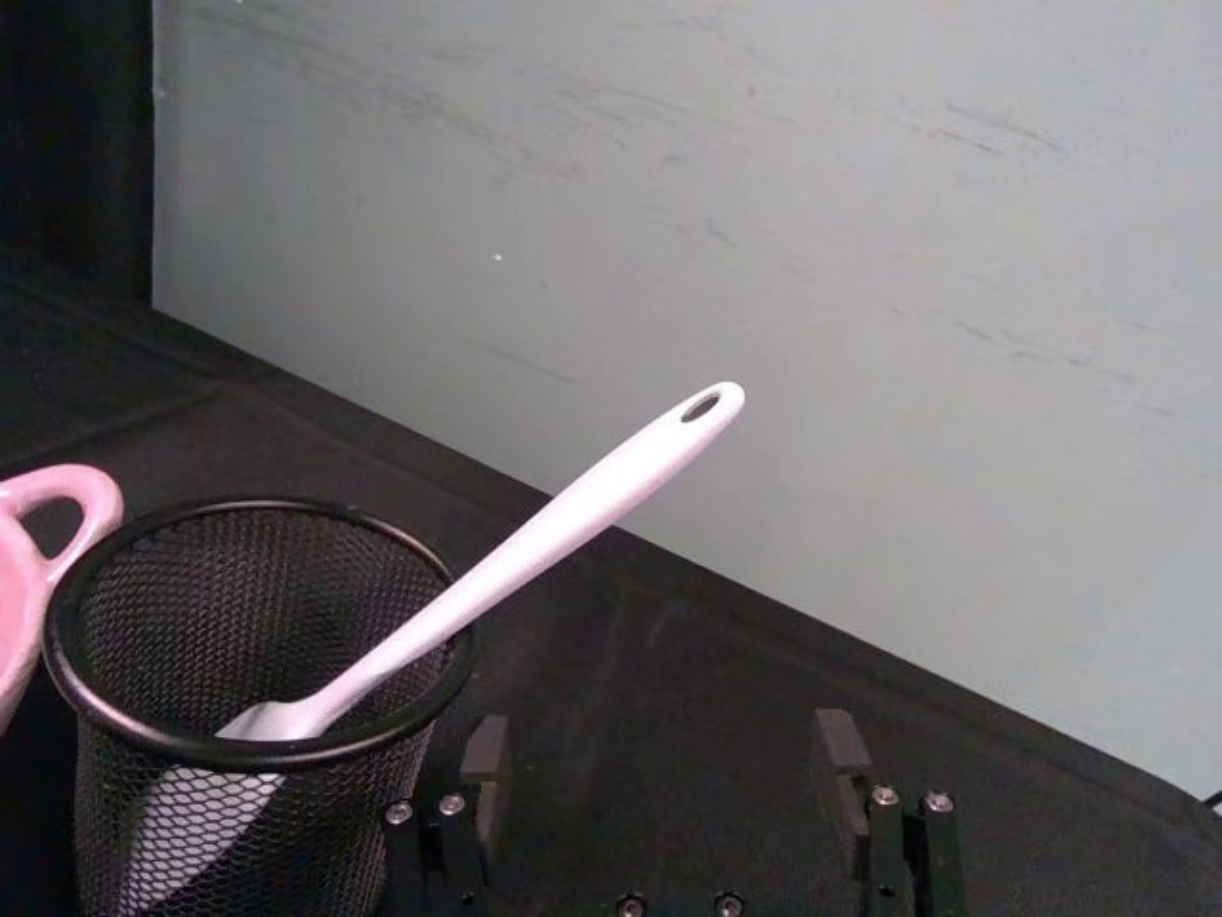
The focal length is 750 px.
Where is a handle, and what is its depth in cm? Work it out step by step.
Position in the image: (646, 459)
Opposite edges: (313, 711), (742, 389)
Apparent size = sqrt((742 - 313)^2 + (711 - 389)^2) = 536 px
Real size ≈ 13.1 cm
Distance from the camera = focal length * real size / apparent size = 750 * 13.1 / 536 = 18.3 cm
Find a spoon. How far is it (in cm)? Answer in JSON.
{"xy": [205, 822], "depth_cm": 15.0}
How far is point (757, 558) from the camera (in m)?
0.766
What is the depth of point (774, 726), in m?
0.338
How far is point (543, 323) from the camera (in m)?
0.745
